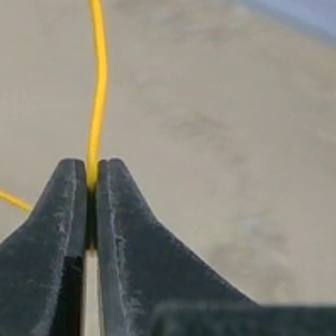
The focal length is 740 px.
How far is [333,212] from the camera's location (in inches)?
28.69

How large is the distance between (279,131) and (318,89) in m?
0.080

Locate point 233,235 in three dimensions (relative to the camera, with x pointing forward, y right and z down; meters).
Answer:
(0.676, 0.056, 0.058)

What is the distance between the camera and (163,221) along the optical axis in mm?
658

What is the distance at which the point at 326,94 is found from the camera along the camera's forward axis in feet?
2.613

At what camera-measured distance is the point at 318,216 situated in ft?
2.359

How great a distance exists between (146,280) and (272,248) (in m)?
0.609

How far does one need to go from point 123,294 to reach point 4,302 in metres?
0.013

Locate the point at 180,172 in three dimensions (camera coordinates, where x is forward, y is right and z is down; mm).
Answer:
(685, 10, 3)

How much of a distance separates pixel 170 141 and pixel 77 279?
61.2 cm

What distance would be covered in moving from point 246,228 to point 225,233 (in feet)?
0.077

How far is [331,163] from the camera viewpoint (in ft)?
2.476

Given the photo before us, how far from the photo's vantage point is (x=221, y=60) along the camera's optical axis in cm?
76.4

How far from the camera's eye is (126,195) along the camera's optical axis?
120mm

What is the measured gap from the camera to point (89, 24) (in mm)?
724

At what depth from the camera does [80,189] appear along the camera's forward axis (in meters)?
0.123

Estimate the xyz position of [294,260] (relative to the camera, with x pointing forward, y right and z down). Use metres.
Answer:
(0.689, 0.112, 0.082)
